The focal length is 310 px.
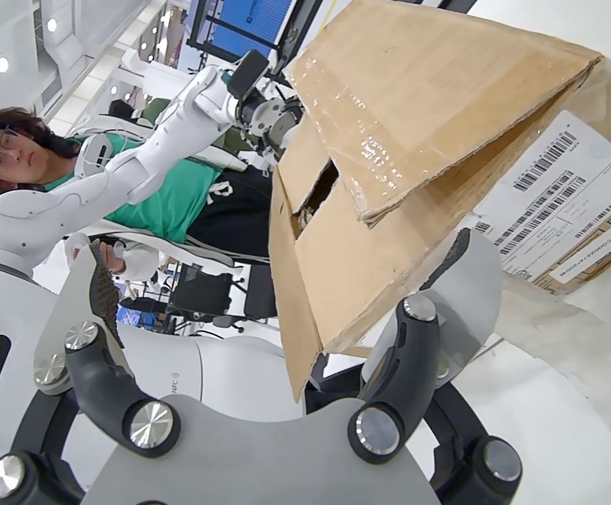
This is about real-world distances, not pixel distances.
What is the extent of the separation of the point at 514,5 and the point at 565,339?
13.88 inches

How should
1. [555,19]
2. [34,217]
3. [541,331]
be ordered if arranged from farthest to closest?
[34,217] → [555,19] → [541,331]

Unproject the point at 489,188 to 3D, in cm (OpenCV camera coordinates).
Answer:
(9.1, -3.1, 15.5)

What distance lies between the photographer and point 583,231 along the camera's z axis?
19.3 centimetres

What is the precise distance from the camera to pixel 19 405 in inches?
12.22

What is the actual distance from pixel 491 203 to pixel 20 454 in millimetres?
205

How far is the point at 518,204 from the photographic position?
0.17 meters

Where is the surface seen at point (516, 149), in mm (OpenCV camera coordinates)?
(95, -46, 138)

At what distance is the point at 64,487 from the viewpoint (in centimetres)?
6.4

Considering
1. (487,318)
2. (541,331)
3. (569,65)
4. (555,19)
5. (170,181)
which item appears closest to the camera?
(487,318)

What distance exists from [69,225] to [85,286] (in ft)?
1.75

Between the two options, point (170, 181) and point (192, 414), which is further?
point (170, 181)

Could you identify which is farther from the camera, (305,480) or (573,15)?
(573,15)

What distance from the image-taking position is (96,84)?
13.214 feet

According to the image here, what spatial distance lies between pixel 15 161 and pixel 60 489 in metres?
0.91

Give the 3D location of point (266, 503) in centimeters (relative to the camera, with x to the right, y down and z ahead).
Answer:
(-0.7, 4.1, 5.3)

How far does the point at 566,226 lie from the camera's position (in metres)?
0.19

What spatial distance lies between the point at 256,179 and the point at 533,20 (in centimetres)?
64.0

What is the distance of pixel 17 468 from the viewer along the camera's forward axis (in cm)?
5.9

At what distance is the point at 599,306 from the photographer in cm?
22.7

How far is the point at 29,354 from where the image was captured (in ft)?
1.09

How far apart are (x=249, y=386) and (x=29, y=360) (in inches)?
10.95
